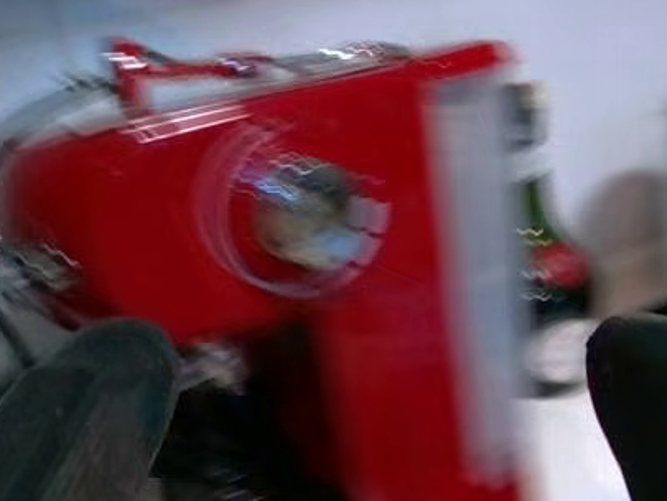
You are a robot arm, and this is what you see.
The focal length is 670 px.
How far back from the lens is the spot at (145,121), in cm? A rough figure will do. Somewhere near 26 cm.
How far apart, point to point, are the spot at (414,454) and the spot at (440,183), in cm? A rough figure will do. Just about 14 cm.
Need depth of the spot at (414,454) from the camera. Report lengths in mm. The spot at (414,454) sits about 337 mm away.
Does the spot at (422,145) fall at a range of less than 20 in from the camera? Yes.
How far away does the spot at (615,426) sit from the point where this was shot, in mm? It's roughly 93 mm from the lens.
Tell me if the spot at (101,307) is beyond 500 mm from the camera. No.
